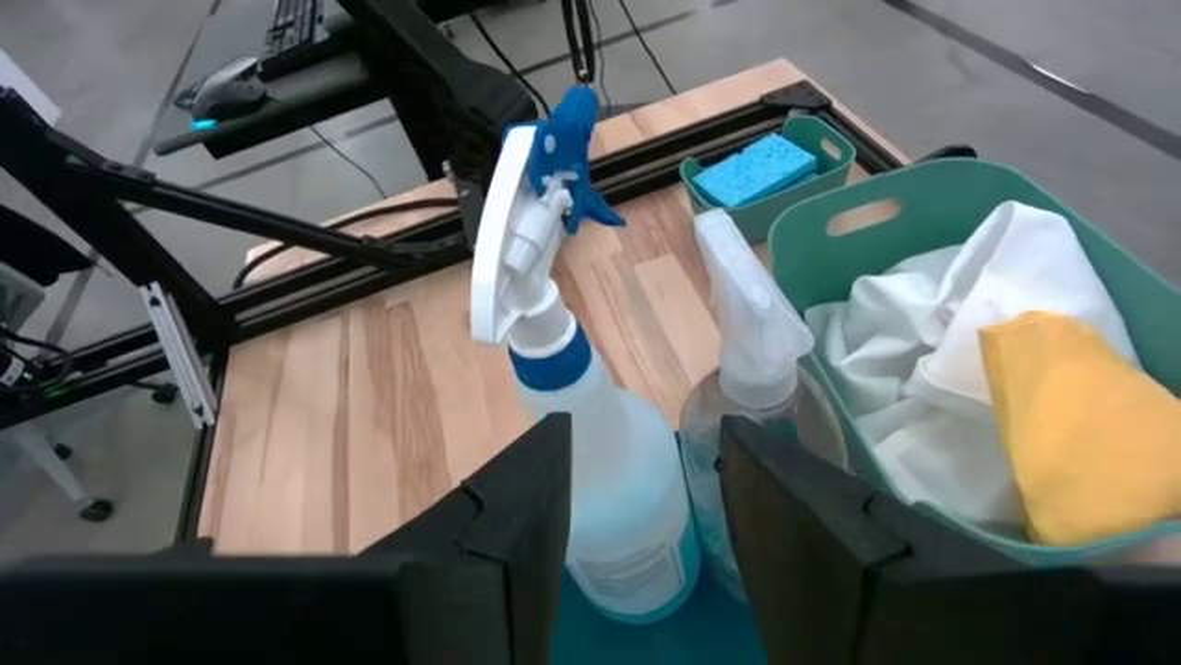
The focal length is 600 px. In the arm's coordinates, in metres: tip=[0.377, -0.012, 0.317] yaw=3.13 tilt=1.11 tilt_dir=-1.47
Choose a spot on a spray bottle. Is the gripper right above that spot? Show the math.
Spray bottle: pixel (761, 386)
Spot straight below the gripper: below the picture
Error right in the picture ≈ 0.035 m
Error up in the picture ≈ 0.092 m
Picture right, in the arm's axes = (cos(yaw), sin(yaw)) = (cos(3.13), sin(3.13)) = (-1.000, 0.012)
Picture up, in the arm's axes = (-sin(yaw), cos(yaw)) = (-0.012, -1.000)
Move = error right · picture right + error up · picture up = 0.035 · (-1.000, 0.012) + 0.092 · (-0.012, -1.000) = (-0.036, -0.092) m
New position = tip + move = (0.377, -0.012) + (-0.036, -0.092) = (0.341, -0.104) m
Distance to move = √((-0.036)² + (-0.092)²) = 0.099 m
Lined up (within 0.02 m)? 0.099 ≥ 0.02, so no
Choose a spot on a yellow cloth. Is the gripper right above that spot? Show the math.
Yellow cloth: pixel (1089, 418)
Spot straight below the gripper: below the picture
Error right in the picture ≈ 0.220 m
Error up in the picture ≈ 0.132 m
Picture right, in the arm's axes = (cos(yaw), sin(yaw)) = (cos(3.13), sin(3.13)) = (-1.000, 0.012)
Picture up, in the arm's axes = (-sin(yaw), cos(yaw)) = (-0.012, -1.000)
Move = error right · picture right + error up · picture up = 0.220 · (-1.000, 0.012) + 0.132 · (-0.012, -1.000) = (-0.222, -0.129) m
New position = tip + move = (0.377, -0.012) + (-0.222, -0.129) = (0.155, -0.141) m
Distance to move = √((-0.222)² + (-0.129)²) = 0.257 m
Lined up (within 0.02 m)? 0.257 ≥ 0.02, so no
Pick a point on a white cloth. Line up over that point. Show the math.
White cloth: pixel (895, 335)
Spot straight below the gripper: below the picture
Error right in the picture ≈ 0.147 m
Error up in the picture ≈ 0.221 m
Picture right, in the arm's axes = (cos(yaw), sin(yaw)) = (cos(3.13), sin(3.13)) = (-1.000, 0.012)
Picture up, in the arm's axes = (-sin(yaw), cos(yaw)) = (-0.012, -1.000)
Move = error right · picture right + error up · picture up = 0.147 · (-1.000, 0.012) + 0.221 · (-0.012, -1.000) = (-0.150, -0.219) m
New position = tip + move = (0.377, -0.012) + (-0.150, -0.219) = (0.227, -0.231) m
Distance to move = √((-0.150)² + (-0.219)²) = 0.265 m
Lined up to begin with (within 0.02 m)? 0.265 ≥ 0.02, so no
